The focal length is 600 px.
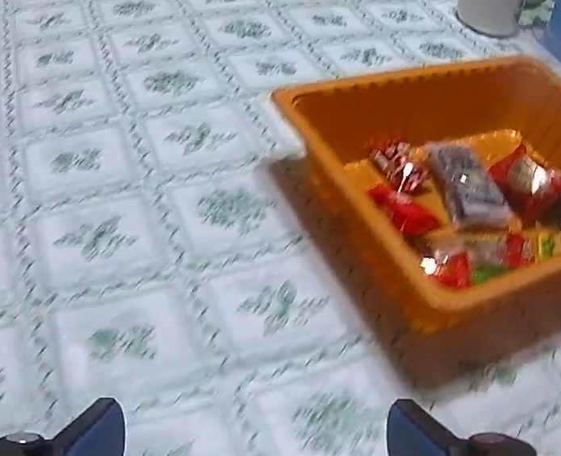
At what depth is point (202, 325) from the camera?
1.143ft

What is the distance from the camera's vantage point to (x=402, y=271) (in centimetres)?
31.0

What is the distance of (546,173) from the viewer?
16.64 inches

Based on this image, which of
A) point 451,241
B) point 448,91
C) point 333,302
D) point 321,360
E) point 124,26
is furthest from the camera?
point 124,26

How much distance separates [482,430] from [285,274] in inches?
6.15

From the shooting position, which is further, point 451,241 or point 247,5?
point 247,5

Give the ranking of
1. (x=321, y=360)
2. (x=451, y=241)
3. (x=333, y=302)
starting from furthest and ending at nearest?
(x=451, y=241), (x=333, y=302), (x=321, y=360)

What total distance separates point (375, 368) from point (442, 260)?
0.091 metres

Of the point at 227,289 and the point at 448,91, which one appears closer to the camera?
the point at 227,289

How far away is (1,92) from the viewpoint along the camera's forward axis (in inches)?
19.89

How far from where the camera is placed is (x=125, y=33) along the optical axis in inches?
23.31

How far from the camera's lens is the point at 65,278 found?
0.361 metres

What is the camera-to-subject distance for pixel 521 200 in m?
0.431

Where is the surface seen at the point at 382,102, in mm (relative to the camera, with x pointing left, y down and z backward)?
(-79, -97, -451)

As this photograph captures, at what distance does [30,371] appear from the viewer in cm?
31.3

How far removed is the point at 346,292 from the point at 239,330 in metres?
0.074

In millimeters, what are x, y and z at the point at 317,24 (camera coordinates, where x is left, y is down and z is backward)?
(-41, -226, -638)

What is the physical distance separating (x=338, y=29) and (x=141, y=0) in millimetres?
230

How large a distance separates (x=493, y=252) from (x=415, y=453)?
301mm

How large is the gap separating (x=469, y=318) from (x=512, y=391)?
2.25 inches

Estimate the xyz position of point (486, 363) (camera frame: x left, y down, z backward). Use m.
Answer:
(-0.127, 0.081, -0.347)

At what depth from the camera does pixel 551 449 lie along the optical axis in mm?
307

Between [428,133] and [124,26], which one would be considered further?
[124,26]
